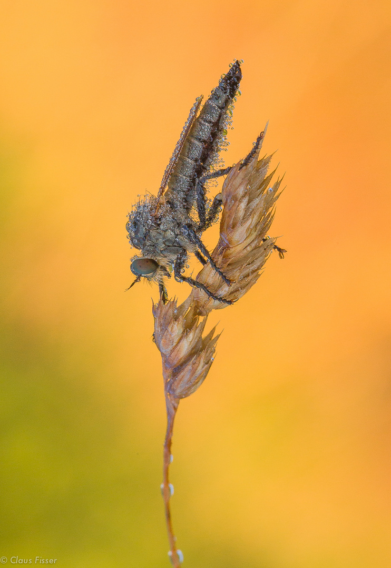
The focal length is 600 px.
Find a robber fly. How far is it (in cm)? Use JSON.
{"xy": [186, 194], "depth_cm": 4.7}
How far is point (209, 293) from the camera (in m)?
0.039
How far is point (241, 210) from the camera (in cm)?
3.8
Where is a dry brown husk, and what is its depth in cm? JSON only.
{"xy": [233, 263], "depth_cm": 3.9}
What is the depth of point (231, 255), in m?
0.039
